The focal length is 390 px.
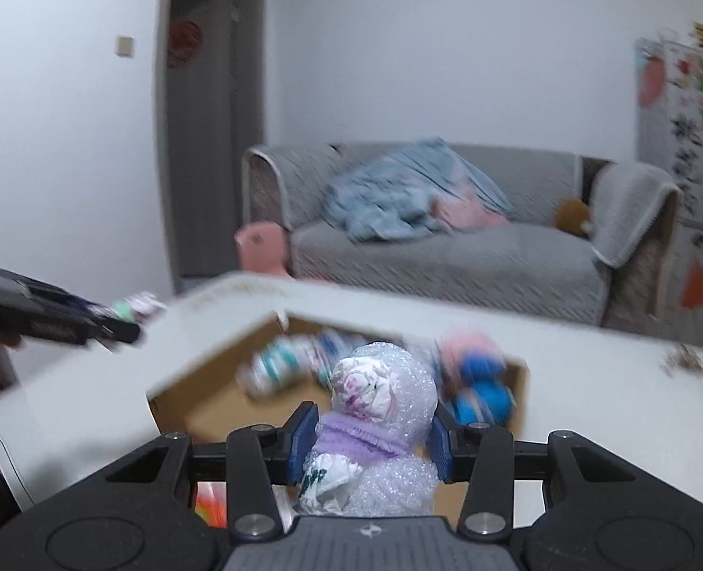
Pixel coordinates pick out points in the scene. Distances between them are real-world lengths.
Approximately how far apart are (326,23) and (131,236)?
1.50m

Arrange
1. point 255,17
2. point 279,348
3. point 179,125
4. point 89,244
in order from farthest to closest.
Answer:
point 179,125
point 255,17
point 89,244
point 279,348

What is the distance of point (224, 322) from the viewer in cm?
59.8

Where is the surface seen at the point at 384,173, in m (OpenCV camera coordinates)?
(0.137, -0.477, 1.603)

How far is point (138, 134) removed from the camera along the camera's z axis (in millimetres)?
1327

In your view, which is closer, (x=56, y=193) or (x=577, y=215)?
(x=56, y=193)

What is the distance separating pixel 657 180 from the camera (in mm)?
869

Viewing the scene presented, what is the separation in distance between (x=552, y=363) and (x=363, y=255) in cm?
97.6

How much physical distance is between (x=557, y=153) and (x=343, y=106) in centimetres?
110.7

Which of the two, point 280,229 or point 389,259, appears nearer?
point 389,259

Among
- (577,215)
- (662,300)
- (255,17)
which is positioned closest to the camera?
(662,300)

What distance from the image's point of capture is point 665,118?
0.99m

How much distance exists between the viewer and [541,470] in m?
0.08

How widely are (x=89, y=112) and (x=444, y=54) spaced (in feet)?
5.17

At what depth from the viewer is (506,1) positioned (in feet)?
4.62

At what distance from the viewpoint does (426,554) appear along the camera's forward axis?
4.6 cm

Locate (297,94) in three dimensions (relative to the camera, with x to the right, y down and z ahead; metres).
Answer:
(-0.311, -1.089, 2.009)

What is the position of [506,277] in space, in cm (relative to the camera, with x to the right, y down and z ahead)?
(49.5, -3.3, 118.0)

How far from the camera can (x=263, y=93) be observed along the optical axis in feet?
6.62

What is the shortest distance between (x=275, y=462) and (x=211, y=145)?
2353mm

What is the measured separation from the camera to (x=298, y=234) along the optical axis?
150.7 centimetres

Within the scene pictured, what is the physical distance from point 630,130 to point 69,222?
2.36m
